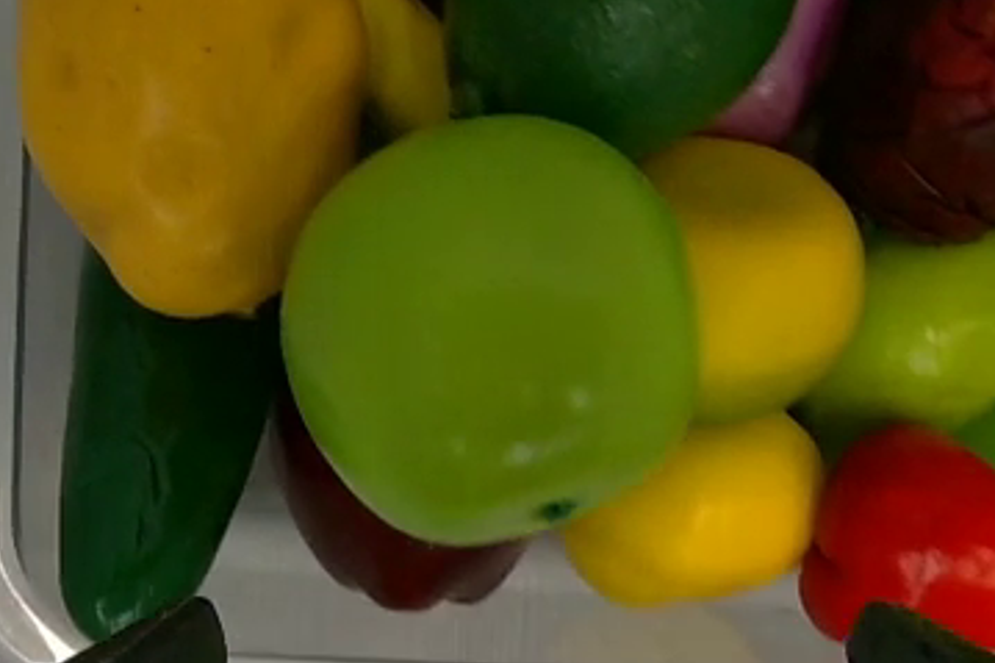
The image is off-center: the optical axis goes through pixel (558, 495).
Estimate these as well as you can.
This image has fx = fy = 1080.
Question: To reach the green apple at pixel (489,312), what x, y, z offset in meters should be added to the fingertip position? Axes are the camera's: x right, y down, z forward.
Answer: (-0.010, -0.050, 0.034)

